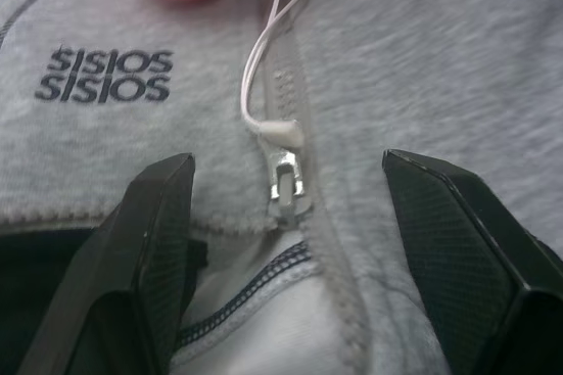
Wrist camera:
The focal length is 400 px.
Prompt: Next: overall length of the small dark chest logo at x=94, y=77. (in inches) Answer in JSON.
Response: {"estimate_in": 1.5}

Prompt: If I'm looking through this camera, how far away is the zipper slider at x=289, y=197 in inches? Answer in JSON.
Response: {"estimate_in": 4.0}

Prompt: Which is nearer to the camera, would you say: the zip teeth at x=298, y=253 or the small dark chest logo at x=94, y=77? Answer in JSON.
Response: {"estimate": "zip teeth"}

